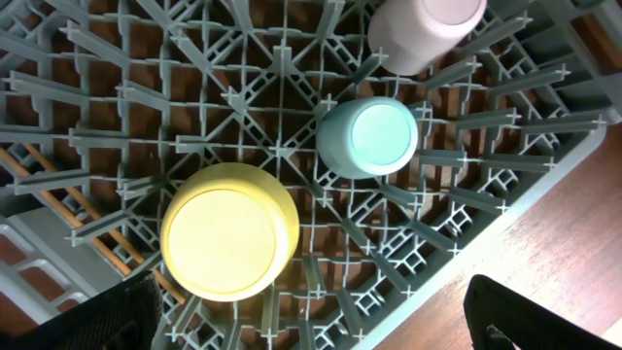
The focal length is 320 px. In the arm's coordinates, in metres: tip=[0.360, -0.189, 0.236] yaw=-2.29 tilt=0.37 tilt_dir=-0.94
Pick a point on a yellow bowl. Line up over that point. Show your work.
Yellow bowl: at (229, 224)
Where the gripper would land: (291, 199)
Offset right in the image ≈ -0.048 m
Offset up in the image ≈ -0.012 m
Image right, in the arm's axes = (cos(yaw), sin(yaw)) = (cos(-2.29), sin(-2.29)) = (-0.659, -0.752)
Image up, in the arm's axes = (-sin(yaw), cos(yaw)) = (0.752, -0.659)
Move = offset right * image right + offset up * image up = -0.048 * (-0.659, -0.752) + (-0.012) * (0.752, -0.659) = (0.023, 0.044) m
Goal = tip + move = (0.360, -0.189) + (0.023, 0.044) = (0.383, -0.145) m
Length of the move = sqrt(0.023^2 + 0.044^2) = 0.050 m
Already lined up (within 0.02 m)? 0.050 >= 0.02, so no
